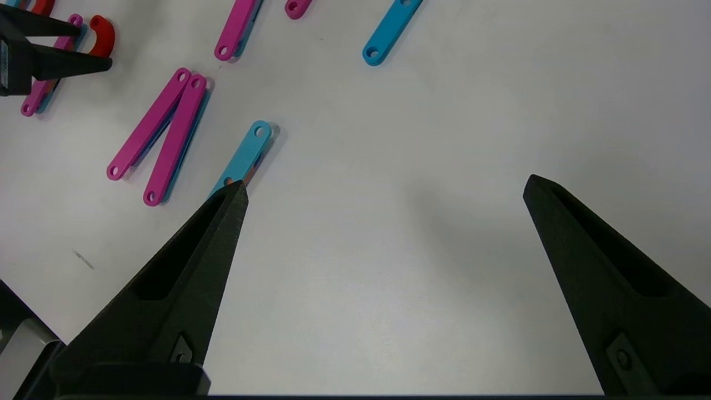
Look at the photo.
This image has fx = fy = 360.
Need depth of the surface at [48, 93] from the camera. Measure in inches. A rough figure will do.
Approximately 16 in.
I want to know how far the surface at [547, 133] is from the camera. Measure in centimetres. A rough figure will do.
Its depth is about 25 cm.
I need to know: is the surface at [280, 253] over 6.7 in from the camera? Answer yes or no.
yes
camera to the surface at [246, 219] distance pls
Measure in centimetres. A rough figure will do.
I'd say 30 cm.
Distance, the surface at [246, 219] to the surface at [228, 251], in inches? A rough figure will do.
8 in
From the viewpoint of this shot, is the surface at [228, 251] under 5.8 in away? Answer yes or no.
yes
